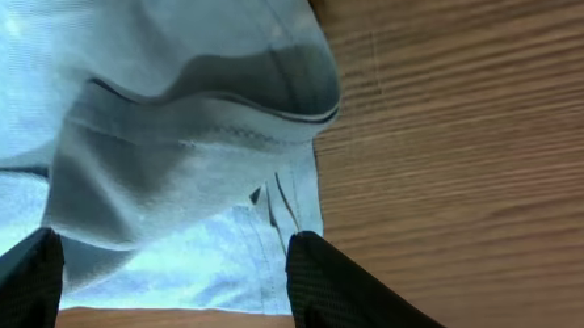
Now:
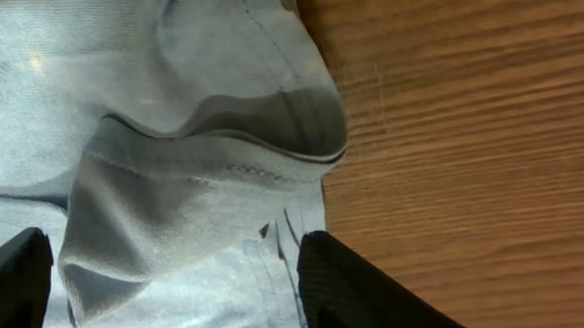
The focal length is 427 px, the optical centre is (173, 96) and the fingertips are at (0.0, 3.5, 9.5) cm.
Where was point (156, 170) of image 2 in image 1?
[142, 136]
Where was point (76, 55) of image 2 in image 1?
[53, 14]
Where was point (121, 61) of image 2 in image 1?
[101, 19]
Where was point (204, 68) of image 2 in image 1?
[188, 25]
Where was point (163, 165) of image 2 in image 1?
[148, 131]
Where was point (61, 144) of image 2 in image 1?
[42, 112]
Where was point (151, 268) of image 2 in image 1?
[138, 236]
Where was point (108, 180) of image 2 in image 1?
[91, 147]
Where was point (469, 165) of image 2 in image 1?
[465, 126]
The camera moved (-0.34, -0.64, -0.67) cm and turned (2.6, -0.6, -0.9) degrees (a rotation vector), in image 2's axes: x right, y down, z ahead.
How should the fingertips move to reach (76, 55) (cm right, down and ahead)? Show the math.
Same point in image 1: (53, 14)
Lens distortion: small
Corrected for the turn = (53, 14) rotated by (-2.6, 0.6, 0.9) degrees = (60, 32)
Parallax in y = 32 - 55 = -23 px
Pixels from centre = 32 - 96 = -64 px
Depth = (focal length * move down - pixels from centre * move ahead) / parallax = (427 * (-0.64) - (-64) * (-0.67)) / (-23) = (-273.28 - 42.88) / (-23) = -316.16 / (-23) = 13.7 cm
Right of the camera = (x - centre x) * depth / focal length = (76 - 173) * 13.7 / 427 = -3.1 cm
Down from the camera = (y - centre y) * depth / focal length = (55 - 96) * 13.7 / 427 = -1.3 cm
Offset = (right, down, depth) - fingertips = (-3.1, -1.3, 13.7) - (0.0, 3.5, 9.5) = (-3.1, -4.8, 4.2) cm
Is that point where the fingertips would close? no
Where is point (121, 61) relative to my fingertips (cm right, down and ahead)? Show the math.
Same point in image 1: (101, 19)
Lens distortion: small
Corrected for the turn = (101, 19) rotated by (-2.6, 0.6, 0.9) degrees = (107, 38)
Parallax in y = 38 - 61 = -23 px
Pixels from centre = 38 - 96 = -58 px
Depth = (focal length * move down - pixels from centre * move ahead) / parallax = (427 * (-0.64) - (-58) * (-0.67)) / (-23) = (-273.28 - 38.86) / (-23) = -312.14 / (-23) = 13.6 cm
Right of the camera = (x - centre x) * depth / focal length = (121 - 173) * 13.6 / 427 = -1.7 cm
Down from the camera = (y - centre y) * depth / focal length = (61 - 96) * 13.6 / 427 = -1.1 cm
Offset = (right, down, depth) - fingertips = (-1.7, -1.1, 13.6) - (0.0, 3.5, 9.5) = (-1.7, -4.6, 4.1) cm
Is that point where the fingertips would close? no
